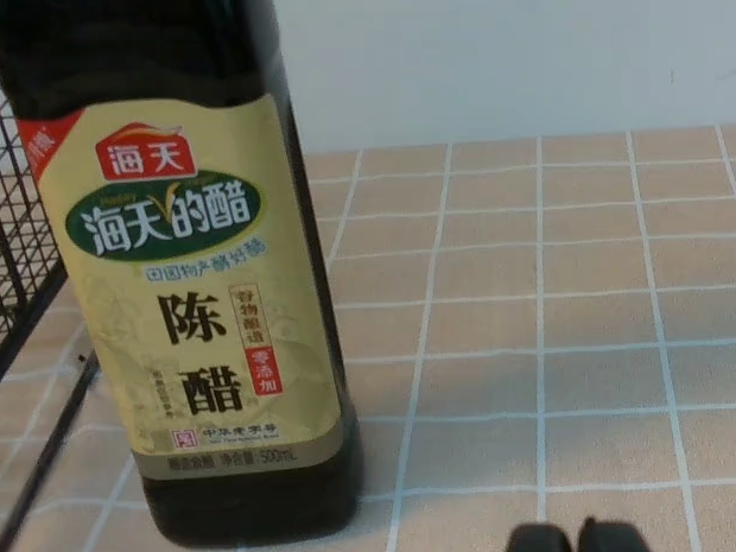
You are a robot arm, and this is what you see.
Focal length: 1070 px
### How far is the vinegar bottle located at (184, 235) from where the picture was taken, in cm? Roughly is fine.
Maybe 29 centimeters.

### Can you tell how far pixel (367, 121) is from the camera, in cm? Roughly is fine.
I'd say 59 centimeters.

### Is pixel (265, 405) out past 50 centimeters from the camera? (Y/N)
N

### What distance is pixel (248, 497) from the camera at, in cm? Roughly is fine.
The depth is 33 centimeters.

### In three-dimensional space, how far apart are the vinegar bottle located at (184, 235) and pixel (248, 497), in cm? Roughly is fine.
9 centimeters or so.

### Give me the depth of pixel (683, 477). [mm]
341 millimeters from the camera.

